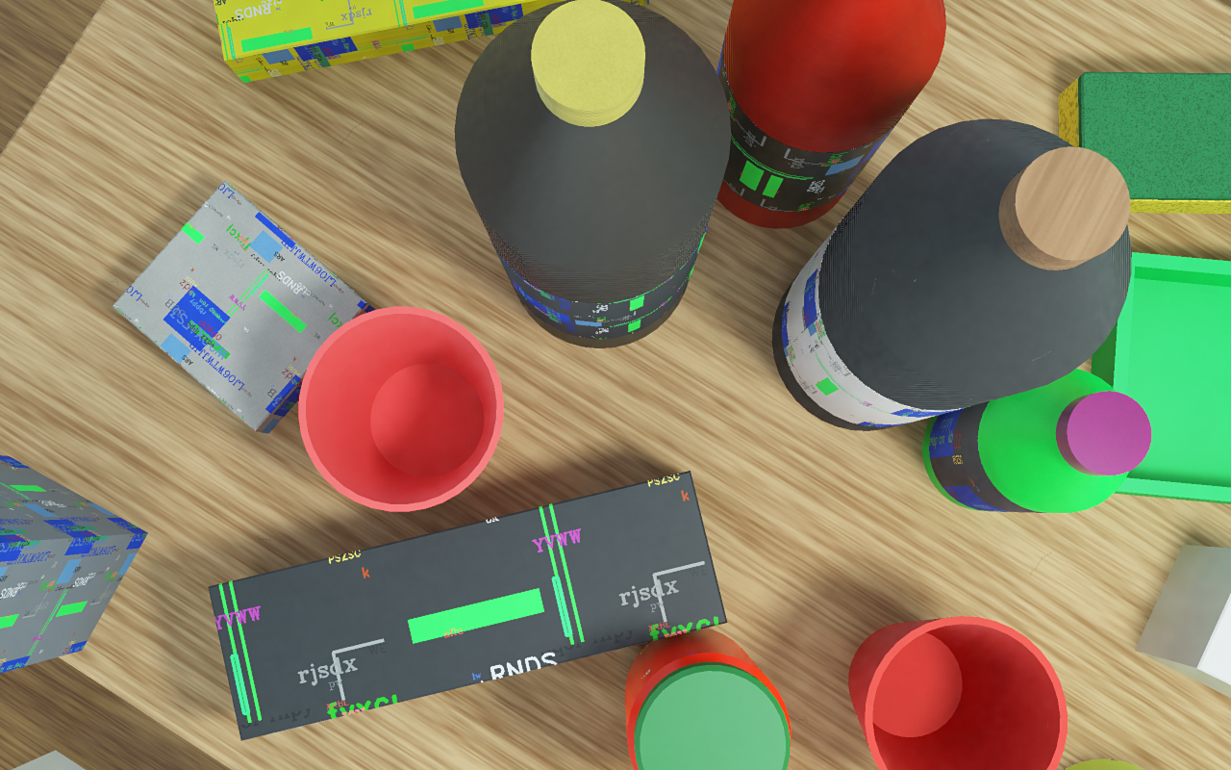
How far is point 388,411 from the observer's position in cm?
67.2

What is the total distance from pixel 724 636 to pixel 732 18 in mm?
284

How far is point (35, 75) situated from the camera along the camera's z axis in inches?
59.79

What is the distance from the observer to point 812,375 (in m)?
0.595

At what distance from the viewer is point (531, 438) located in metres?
0.675

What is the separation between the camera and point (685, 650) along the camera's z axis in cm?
56.8

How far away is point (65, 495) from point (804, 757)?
14.33 inches

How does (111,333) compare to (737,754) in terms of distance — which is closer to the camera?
(737,754)

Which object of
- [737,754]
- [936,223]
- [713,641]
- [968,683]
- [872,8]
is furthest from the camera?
[968,683]

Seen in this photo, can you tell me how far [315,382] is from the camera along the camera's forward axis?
1.958 ft

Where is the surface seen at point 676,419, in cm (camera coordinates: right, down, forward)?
(2.9, 1.6, 67.6)

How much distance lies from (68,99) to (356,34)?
152mm

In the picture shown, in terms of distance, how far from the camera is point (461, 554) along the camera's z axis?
23.73 inches

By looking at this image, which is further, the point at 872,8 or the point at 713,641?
the point at 713,641

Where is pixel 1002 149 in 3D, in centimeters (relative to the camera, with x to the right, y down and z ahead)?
(11.4, -6.9, 41.5)

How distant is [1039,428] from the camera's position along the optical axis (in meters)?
0.528

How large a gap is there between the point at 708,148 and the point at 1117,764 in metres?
0.377

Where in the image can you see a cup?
[401,409]
